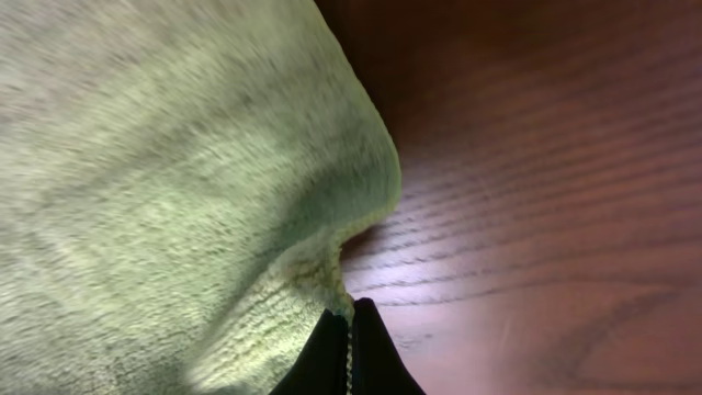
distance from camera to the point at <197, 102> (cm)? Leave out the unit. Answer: 11.1
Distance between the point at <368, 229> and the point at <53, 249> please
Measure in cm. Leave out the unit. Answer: 12.6
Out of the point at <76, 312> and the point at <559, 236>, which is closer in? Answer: point at <559, 236>
